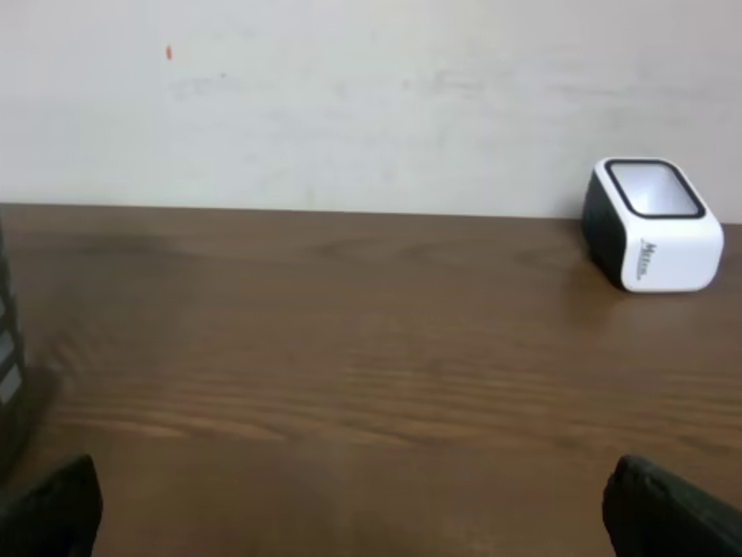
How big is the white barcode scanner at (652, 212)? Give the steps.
Actual span ≈ 12.7 cm
Edges: (652, 159), (652, 292)
Apparent span = 292 - 159 = 133 px
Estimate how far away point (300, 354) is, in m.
0.389
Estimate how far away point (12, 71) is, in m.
0.557
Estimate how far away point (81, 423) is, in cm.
33.0
